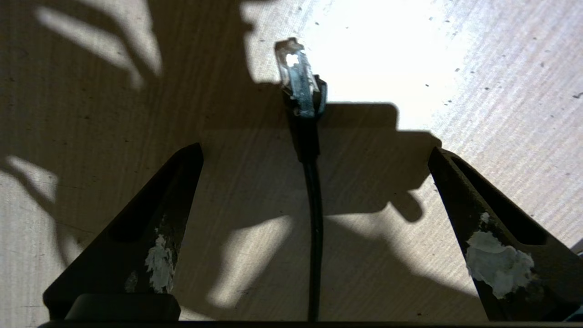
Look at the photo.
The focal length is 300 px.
(1) What's the distance to the spot at pixel (x=254, y=131) from the camera position in centimetres?
Solution: 12.8 cm
(2) how much deeper in the frame is the spot at pixel (x=57, y=257) than the spot at pixel (x=543, y=155)
Measure in centimetres.
Solution: 3.7 cm
(3) Checking: how far is the spot at pixel (x=295, y=72) from my camera right now in centimetres?
Solution: 10.8 cm
(4) Give the 3D distance separating the spot at pixel (x=57, y=257) and the spot at pixel (x=543, y=155). Measure in centimetres.
Solution: 25.6 cm
(5) What's the range from the camera to the spot at pixel (x=19, y=65) in centimetres?
Solution: 11.7 cm
(6) What's the depth to the spot at pixel (x=200, y=128) in centimetres?
Solution: 12.8 cm
